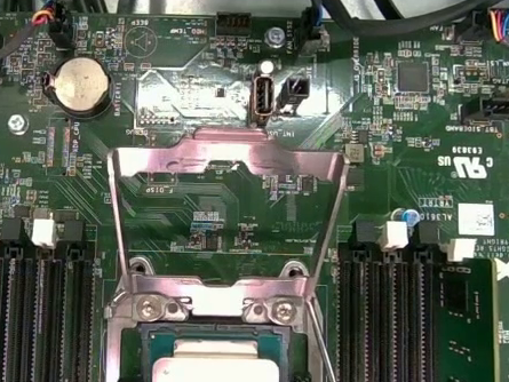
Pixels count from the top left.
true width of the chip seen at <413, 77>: 0.5 in.
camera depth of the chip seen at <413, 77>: 6.6 in.
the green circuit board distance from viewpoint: 6.6 in.
